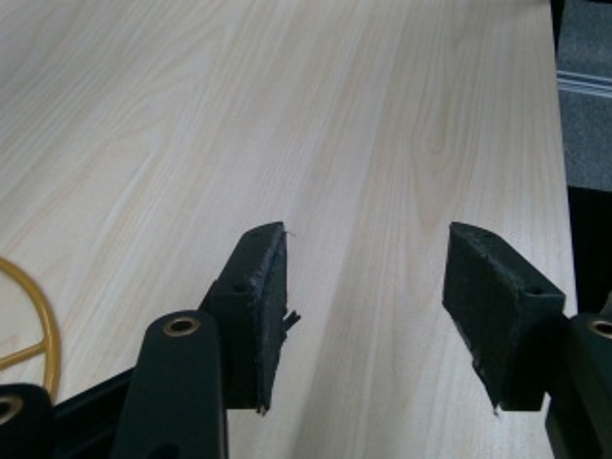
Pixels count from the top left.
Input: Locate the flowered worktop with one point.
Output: Not in view
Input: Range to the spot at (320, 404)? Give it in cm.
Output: 16.2
